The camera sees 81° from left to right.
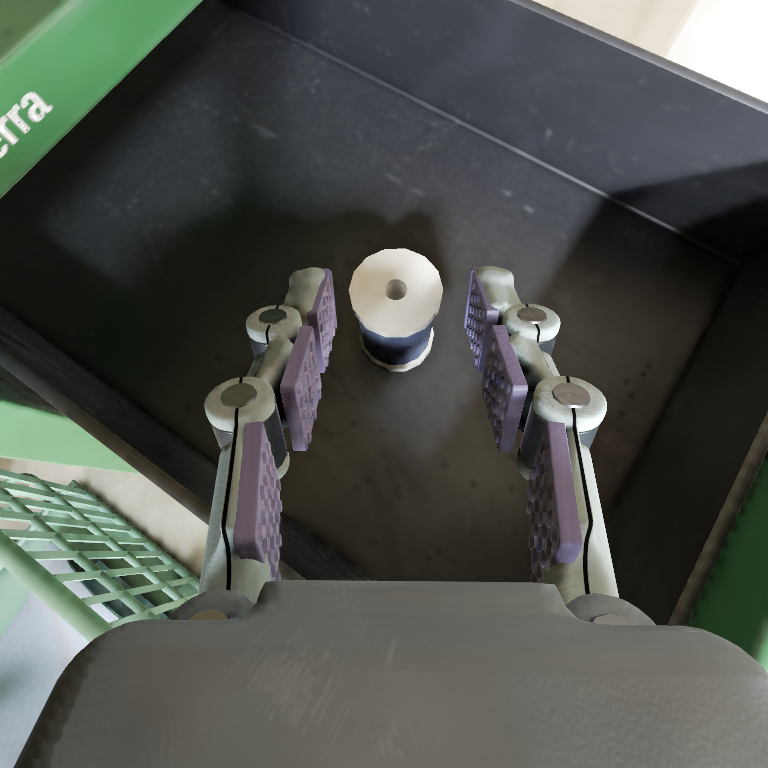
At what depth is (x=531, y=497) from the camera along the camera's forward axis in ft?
0.309

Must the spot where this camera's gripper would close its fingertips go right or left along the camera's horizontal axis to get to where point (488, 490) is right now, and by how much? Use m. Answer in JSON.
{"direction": "right", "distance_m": 0.036}

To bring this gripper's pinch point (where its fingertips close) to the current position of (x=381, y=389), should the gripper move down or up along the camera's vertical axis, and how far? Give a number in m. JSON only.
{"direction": "down", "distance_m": 0.020}

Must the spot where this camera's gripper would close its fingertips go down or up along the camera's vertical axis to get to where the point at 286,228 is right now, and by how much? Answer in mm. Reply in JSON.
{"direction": "up", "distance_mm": 55}

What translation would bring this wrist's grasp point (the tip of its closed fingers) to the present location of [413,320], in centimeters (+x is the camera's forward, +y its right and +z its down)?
(0.9, 0.5, -0.3)

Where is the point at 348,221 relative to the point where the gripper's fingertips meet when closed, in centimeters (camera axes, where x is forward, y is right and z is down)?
(7.1, -2.2, -5.8)

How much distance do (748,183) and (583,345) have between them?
82mm

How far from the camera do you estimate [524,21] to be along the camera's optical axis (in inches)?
6.56

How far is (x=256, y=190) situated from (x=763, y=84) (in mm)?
372

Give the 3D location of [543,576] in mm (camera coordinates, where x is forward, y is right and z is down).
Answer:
(79, 28, 34)

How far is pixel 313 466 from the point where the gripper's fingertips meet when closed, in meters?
0.074

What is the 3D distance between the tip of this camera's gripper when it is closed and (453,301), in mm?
66

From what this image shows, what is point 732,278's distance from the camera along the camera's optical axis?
7.71 inches

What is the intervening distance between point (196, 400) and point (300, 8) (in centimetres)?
20.0

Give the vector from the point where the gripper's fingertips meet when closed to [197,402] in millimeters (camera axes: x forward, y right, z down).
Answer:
(50, -84, 26)

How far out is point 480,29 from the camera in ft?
0.586

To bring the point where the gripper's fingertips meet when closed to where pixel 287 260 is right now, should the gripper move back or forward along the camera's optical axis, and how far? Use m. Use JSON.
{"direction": "forward", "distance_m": 0.066}

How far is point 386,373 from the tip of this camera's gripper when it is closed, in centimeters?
5.2

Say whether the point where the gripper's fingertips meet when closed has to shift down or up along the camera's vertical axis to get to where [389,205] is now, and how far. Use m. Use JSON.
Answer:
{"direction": "up", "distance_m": 0.067}

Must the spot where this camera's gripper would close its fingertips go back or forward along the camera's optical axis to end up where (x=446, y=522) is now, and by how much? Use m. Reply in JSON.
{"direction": "forward", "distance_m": 0.034}
